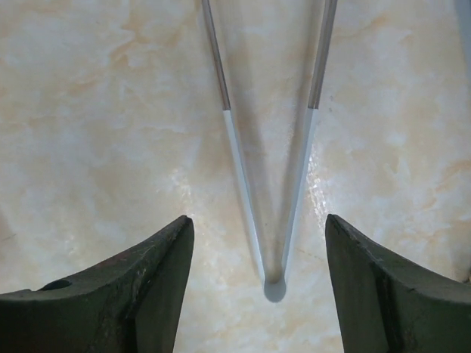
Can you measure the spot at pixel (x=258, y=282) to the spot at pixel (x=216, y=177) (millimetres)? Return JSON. {"estimate_mm": 93}
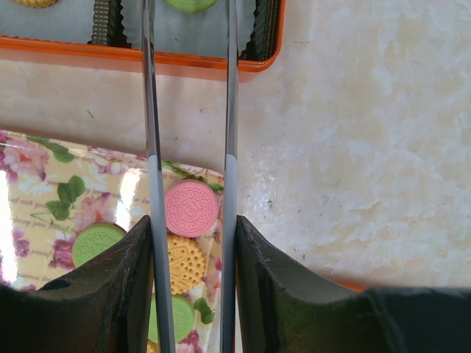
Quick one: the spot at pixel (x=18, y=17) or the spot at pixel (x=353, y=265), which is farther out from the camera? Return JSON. {"estimate": "spot at pixel (x=353, y=265)"}
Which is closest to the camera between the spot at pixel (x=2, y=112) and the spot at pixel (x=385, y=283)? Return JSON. {"estimate": "spot at pixel (x=2, y=112)"}
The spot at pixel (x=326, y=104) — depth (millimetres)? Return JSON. {"estimate_mm": 261}
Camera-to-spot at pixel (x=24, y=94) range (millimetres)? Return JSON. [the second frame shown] {"estimate_mm": 220}
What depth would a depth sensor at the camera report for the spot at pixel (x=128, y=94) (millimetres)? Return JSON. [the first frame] {"estimate_mm": 238}
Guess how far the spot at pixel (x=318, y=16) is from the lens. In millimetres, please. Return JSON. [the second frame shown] {"estimate_mm": 250}
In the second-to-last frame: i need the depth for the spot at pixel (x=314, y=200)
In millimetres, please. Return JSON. {"estimate_mm": 251}
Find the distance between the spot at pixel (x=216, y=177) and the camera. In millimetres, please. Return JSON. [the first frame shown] {"estimate_mm": 249}
